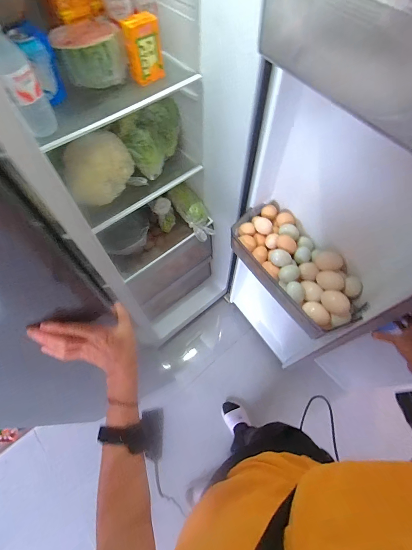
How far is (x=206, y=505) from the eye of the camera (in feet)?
1.160

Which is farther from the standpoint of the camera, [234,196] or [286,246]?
[234,196]

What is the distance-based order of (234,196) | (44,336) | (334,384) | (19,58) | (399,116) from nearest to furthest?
(399,116) < (44,336) < (19,58) < (234,196) < (334,384)

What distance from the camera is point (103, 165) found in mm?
704

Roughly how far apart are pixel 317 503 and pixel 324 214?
53.5 centimetres

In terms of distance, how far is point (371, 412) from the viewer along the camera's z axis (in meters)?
1.102

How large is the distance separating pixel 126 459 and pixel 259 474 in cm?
18.6

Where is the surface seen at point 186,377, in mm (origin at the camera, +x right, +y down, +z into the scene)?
(-95, 500, 1305)

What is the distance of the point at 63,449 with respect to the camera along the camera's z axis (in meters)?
1.246

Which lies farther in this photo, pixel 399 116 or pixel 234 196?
pixel 234 196

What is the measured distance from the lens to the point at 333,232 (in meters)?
0.616

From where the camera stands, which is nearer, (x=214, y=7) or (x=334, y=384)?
(x=214, y=7)

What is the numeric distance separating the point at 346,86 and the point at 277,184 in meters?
0.397

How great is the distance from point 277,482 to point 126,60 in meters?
0.820

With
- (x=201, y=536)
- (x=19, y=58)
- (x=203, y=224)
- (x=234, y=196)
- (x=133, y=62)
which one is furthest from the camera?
(x=203, y=224)

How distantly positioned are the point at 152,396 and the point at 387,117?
1.293 metres

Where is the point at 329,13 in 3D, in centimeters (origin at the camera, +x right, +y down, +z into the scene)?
(12.1, -25.5, 26.1)

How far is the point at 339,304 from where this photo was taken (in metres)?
0.580

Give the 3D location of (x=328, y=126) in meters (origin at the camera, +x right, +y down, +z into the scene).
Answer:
(0.218, -0.264, 0.475)

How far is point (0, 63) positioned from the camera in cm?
42.7

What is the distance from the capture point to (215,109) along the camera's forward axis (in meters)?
0.676

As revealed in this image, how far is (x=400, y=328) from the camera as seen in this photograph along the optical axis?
587mm

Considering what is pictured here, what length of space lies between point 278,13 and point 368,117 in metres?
0.158
